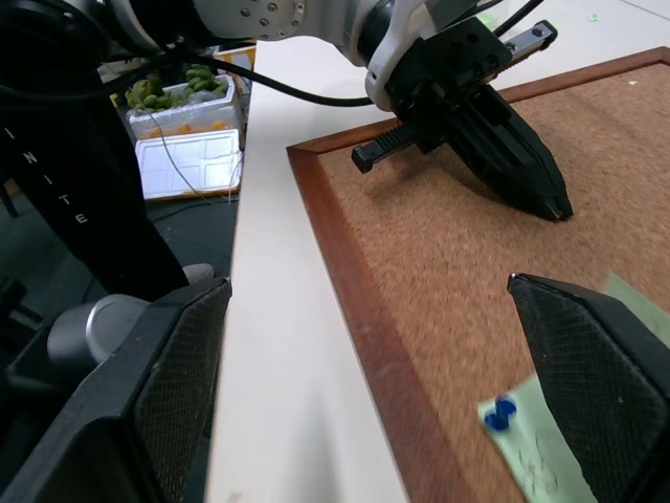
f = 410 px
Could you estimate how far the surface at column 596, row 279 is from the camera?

Approximately 170 millimetres.

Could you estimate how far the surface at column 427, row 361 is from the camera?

Approximately 157 millimetres.

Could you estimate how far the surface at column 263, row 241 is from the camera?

Approximately 234 millimetres.

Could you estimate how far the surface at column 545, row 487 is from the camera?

Approximately 121 millimetres.

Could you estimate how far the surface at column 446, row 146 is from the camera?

Approximately 257 millimetres.

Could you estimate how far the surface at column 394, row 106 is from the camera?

Approximately 229 millimetres.

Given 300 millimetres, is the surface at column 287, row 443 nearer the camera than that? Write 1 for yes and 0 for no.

1

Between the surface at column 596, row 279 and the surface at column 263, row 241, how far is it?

Approximately 162 millimetres.

